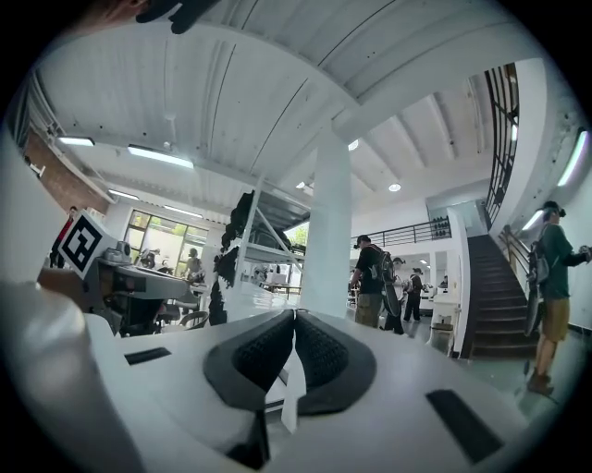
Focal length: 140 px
Point [330, 130] lies at roughly 1.16 m from the camera.
A string stretched from point [172, 193] to point [327, 198] would measure 3.98 m.
A straight line from point [274, 213] to point [236, 135] would be 1.19 m long.
When point [198, 151] and point [330, 122] are compared by distance to the camera, the closer is point [330, 122].
Ranking point [327, 198] and point [236, 135] by depth, the farther comes out as point [236, 135].
The depth at point [274, 213] is 1.34 m.
Relative to the camera, point [172, 193] sits at a depth of 2.79 m.
